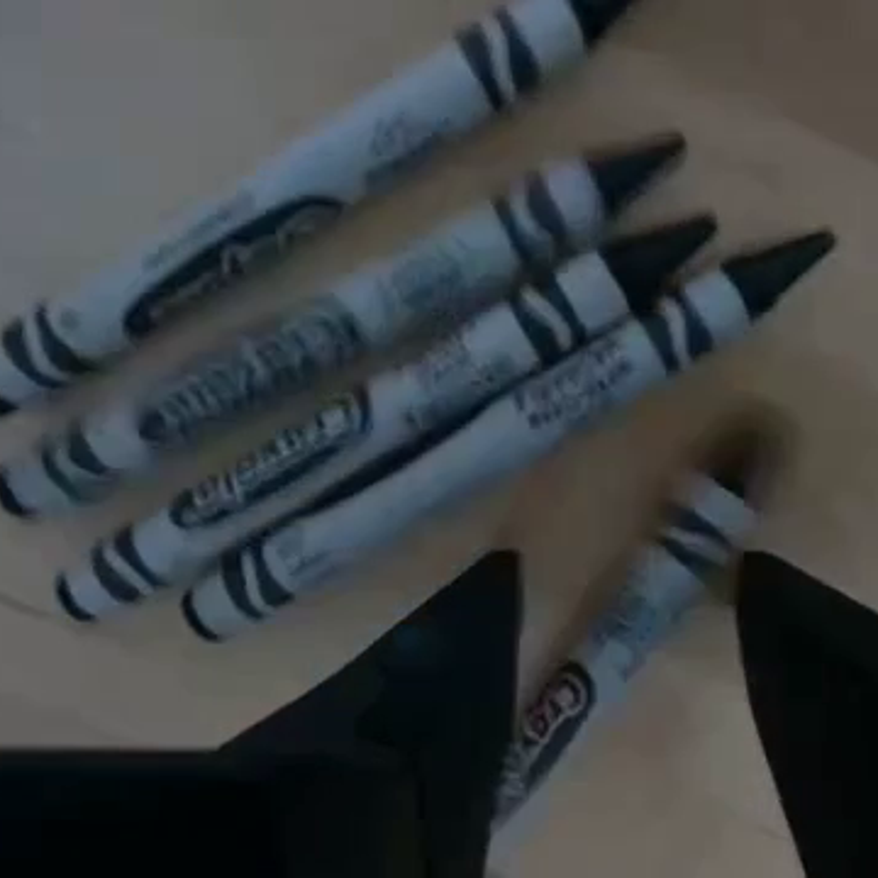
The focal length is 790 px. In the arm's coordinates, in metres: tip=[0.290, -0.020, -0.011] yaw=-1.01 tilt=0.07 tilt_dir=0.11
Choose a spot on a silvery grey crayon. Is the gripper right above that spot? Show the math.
Silvery grey crayon: at (535, 37)
Going straight down, the gripper lands at: (634, 577)
Offset right in the image ≈ -0.013 m
Offset up in the image ≈ 0.065 m
Image right, in the arm's axes = (cos(yaw), sin(yaw)) = (cos(-1.01), sin(-1.01)) = (0.532, -0.847)
Image up, in the arm's axes = (-sin(yaw), cos(yaw)) = (0.847, 0.532)
Move = offset right * image right + offset up * image up = -0.013 * (0.532, -0.847) + 0.065 * (0.847, 0.532) = (0.048, 0.046) m
New position = tip + move = (0.290, -0.020) + (0.048, 0.046) = (0.338, 0.026) m
Distance to move = sqrt(0.048^2 + 0.046^2) = 0.066 m
Lined up (within 0.02 m)? 0.066 >= 0.02, so no
